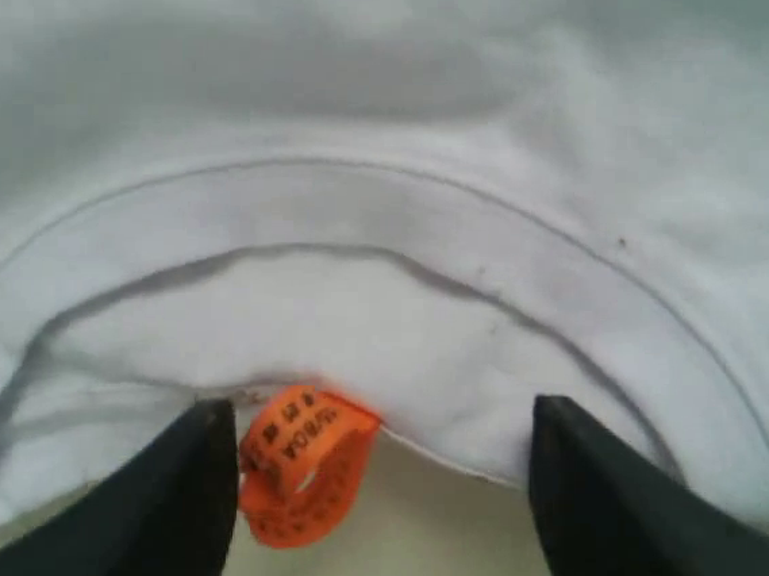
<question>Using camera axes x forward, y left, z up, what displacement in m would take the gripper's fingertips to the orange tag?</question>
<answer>(0.016, 0.016, -0.005)</answer>
